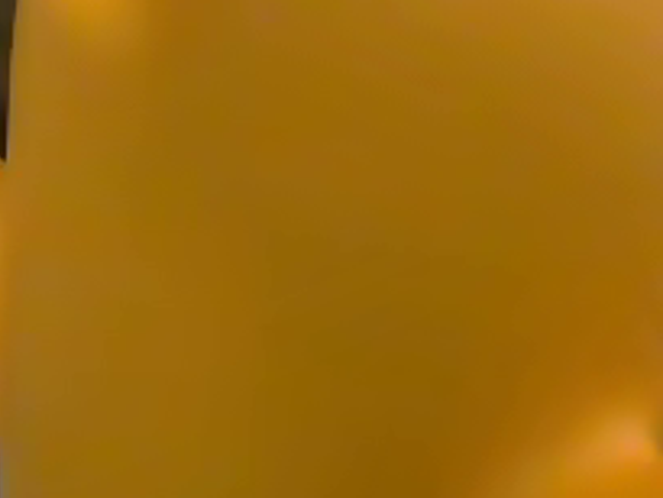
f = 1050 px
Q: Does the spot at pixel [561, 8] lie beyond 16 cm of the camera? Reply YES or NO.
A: NO.
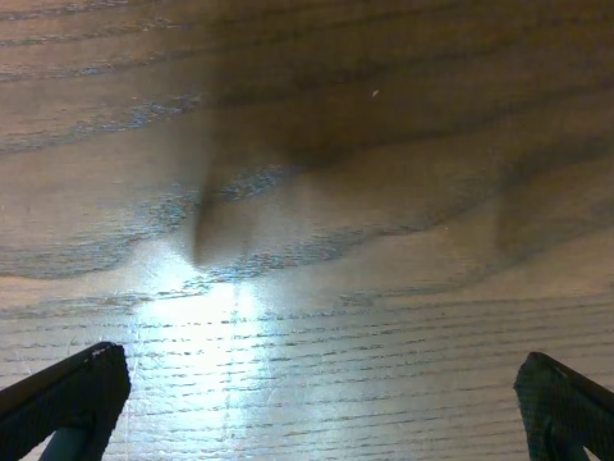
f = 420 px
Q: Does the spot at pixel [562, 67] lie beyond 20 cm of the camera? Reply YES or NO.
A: NO.
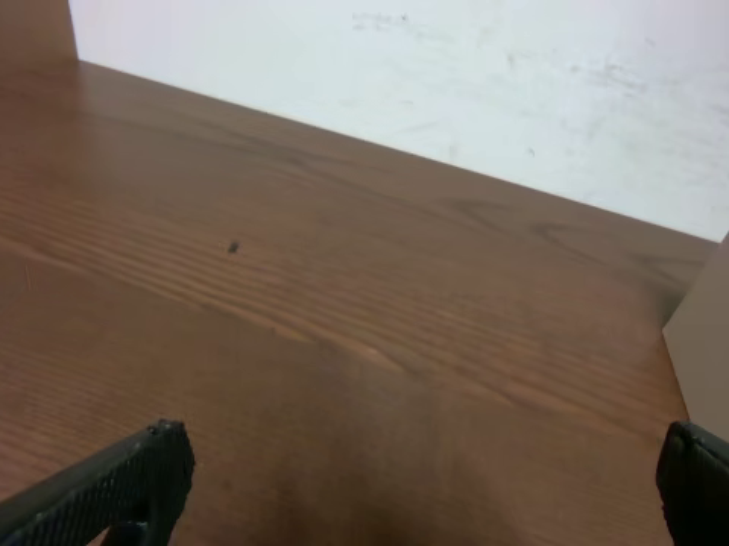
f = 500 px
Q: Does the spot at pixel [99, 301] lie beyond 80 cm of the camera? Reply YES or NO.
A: NO.
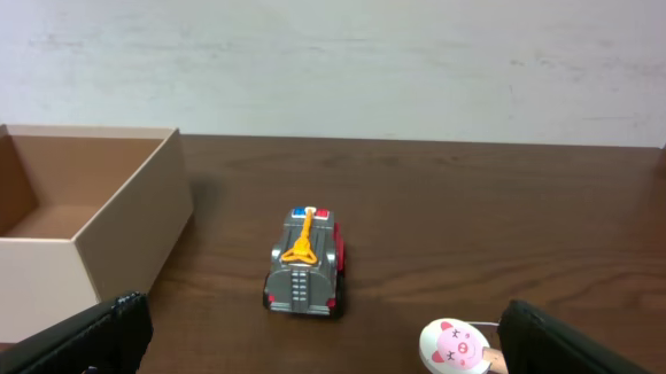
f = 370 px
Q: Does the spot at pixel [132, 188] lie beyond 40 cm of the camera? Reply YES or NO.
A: NO.
